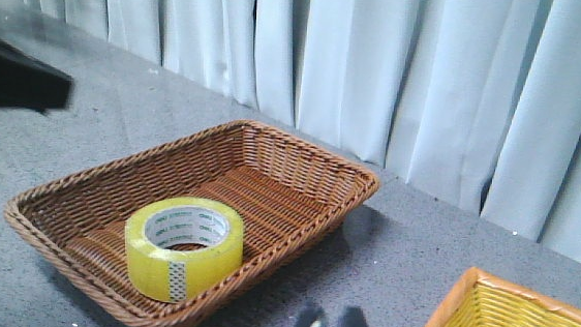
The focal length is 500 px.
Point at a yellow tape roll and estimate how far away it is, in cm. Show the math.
Position in the image: (166, 274)
Edge pixels: (126, 249), (242, 249)
Size in the image = 242 - 126 = 116 px
Real size ~ 10.1 cm
Distance from the camera = focal length * real size / size in the image = 500 * 10.1 / 116 = 43.5 cm
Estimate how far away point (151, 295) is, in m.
0.46
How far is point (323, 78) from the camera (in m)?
0.76
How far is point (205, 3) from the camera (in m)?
0.86
